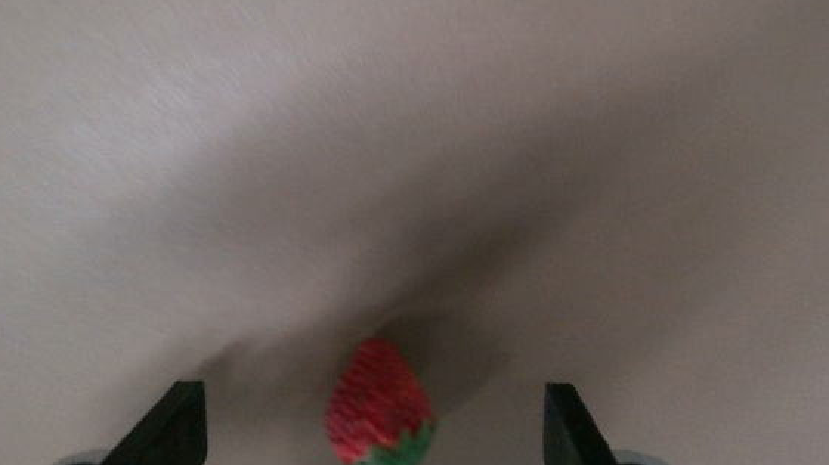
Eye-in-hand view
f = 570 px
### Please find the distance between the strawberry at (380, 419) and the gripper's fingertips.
8mm

